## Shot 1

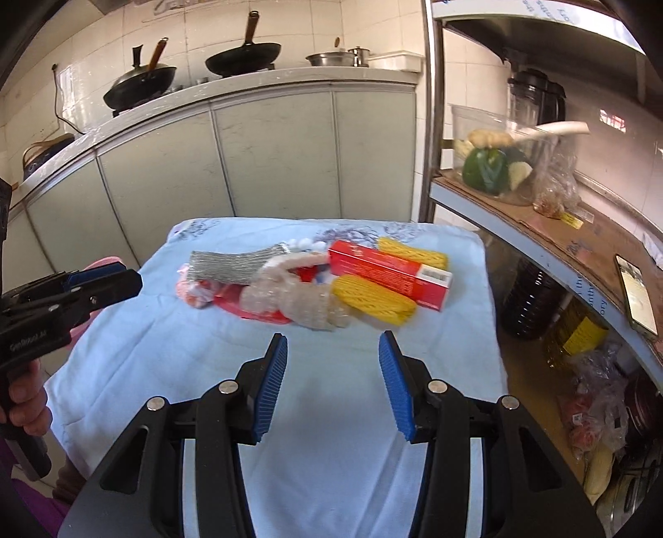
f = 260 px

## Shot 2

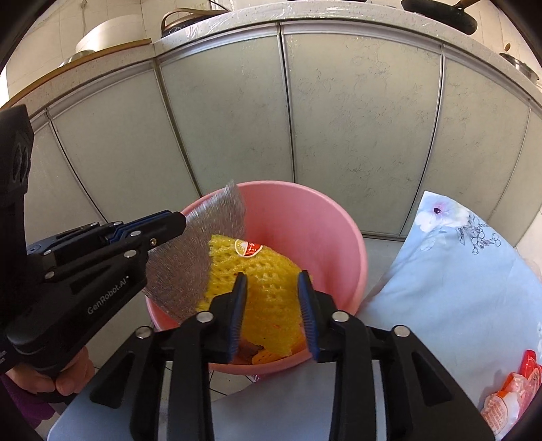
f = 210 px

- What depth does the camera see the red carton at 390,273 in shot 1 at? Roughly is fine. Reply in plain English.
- Estimated at 255 mm.
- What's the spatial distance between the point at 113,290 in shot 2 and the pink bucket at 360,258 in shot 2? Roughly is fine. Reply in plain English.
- Close to 178 mm.
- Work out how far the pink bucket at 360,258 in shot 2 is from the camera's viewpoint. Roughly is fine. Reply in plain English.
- It's about 171 mm away.
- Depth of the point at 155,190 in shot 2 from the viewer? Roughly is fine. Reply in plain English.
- Approximately 555 mm.
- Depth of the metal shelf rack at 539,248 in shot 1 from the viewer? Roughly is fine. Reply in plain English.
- About 295 mm from the camera.
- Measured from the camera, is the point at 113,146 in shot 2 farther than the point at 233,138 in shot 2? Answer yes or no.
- no
